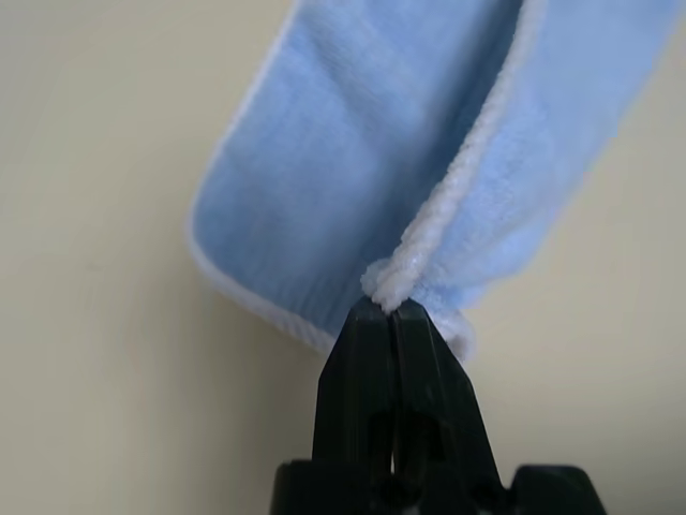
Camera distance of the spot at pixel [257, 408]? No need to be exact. 19 cm
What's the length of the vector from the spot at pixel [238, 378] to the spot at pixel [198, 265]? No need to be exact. 6 cm
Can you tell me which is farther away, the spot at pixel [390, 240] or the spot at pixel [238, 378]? the spot at pixel [238, 378]
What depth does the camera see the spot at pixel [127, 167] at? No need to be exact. 20 cm
